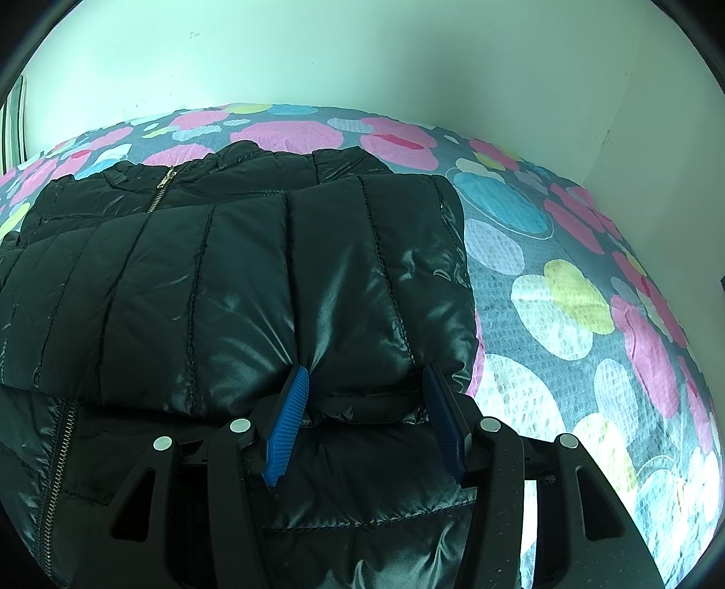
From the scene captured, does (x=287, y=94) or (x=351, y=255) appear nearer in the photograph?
(x=351, y=255)

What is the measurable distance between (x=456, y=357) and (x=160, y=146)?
43.4 centimetres

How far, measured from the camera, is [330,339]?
0.117 metres

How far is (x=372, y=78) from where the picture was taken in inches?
16.86

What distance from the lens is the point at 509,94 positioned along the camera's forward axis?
444mm

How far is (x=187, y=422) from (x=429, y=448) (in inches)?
3.98

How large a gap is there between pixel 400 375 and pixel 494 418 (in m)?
0.047

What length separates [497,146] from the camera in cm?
54.8

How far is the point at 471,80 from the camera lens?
429mm

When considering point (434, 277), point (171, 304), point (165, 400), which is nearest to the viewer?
point (165, 400)

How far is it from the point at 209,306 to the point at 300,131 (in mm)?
331

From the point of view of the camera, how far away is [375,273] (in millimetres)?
132

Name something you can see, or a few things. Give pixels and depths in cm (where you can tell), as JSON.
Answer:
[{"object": "zipper", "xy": [59, 457]}, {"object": "plain pale wall", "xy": [362, 60]}, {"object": "black quilted puffer jacket", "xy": [236, 281], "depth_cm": 12.2}]

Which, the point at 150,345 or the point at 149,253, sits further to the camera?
the point at 149,253

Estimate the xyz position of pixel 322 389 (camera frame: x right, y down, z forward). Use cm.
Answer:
(-1.8, 3.6, 11.1)

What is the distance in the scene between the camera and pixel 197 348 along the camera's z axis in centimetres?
10.0

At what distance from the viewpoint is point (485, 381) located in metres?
0.142

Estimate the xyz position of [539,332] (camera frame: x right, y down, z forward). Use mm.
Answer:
(125, 21, 174)
